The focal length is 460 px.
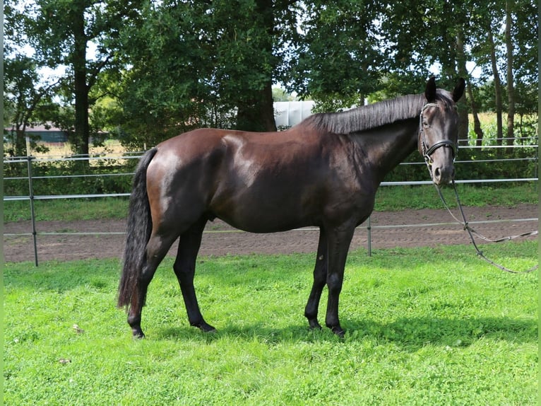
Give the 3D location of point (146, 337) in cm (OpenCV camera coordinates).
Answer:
(-104, 113, 383)

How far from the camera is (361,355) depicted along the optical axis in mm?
3428

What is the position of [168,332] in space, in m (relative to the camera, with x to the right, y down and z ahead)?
(-0.89, 1.12, 3.97)

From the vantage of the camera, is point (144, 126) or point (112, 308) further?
point (144, 126)

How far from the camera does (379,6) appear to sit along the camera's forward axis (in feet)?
36.4

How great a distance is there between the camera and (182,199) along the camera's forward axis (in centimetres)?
365

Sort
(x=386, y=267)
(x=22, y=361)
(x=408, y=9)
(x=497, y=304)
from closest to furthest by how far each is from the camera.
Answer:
1. (x=22, y=361)
2. (x=497, y=304)
3. (x=386, y=267)
4. (x=408, y=9)

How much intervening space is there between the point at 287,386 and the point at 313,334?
907 mm

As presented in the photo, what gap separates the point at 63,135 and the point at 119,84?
229cm

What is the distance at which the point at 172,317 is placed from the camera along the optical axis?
4348 mm

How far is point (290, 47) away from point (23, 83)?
751cm

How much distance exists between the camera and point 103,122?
46.8ft

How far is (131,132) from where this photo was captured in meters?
13.3

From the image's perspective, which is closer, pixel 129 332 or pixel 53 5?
pixel 129 332

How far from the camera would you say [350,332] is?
3.88 m

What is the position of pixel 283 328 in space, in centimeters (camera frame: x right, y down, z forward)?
(11, 110, 400)

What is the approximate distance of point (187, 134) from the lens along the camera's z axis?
3.86 m

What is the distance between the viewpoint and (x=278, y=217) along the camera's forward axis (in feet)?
12.3

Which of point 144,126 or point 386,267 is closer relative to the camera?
point 386,267

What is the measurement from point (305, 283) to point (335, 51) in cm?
596

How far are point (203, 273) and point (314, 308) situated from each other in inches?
85.7

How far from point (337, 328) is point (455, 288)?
177 centimetres

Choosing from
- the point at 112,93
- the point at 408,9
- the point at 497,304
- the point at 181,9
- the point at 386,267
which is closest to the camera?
the point at 497,304
